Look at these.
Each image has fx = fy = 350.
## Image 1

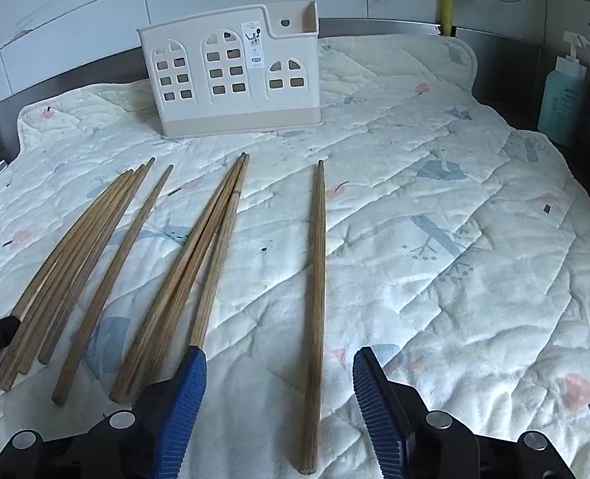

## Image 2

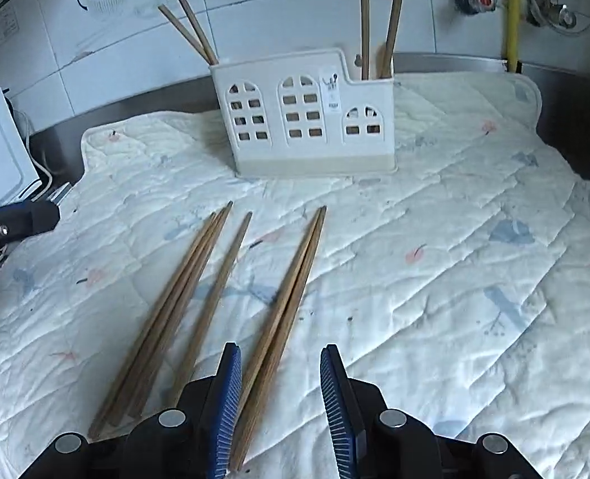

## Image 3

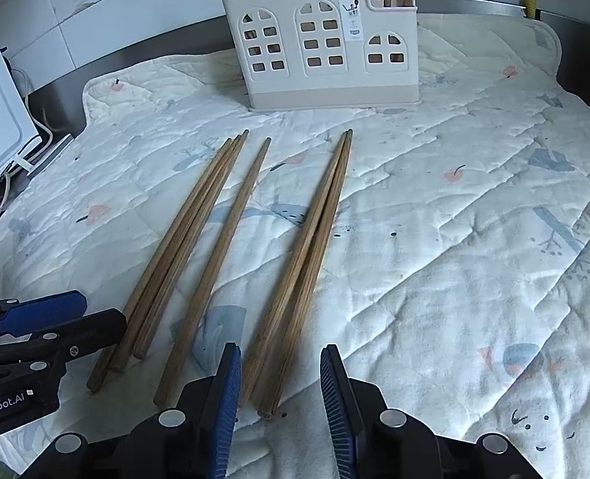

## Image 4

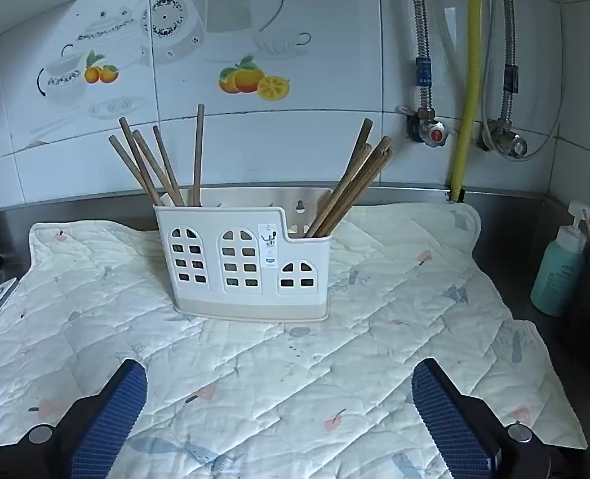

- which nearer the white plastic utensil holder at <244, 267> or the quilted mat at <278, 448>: The quilted mat
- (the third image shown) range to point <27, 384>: 9 cm
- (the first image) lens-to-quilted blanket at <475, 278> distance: 18 cm
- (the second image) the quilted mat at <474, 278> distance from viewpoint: 23 cm
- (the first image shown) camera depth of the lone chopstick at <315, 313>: 17 cm
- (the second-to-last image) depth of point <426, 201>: 21 cm
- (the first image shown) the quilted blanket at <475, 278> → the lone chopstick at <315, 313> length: 10 cm
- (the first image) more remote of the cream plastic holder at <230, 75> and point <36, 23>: Point <36, 23>
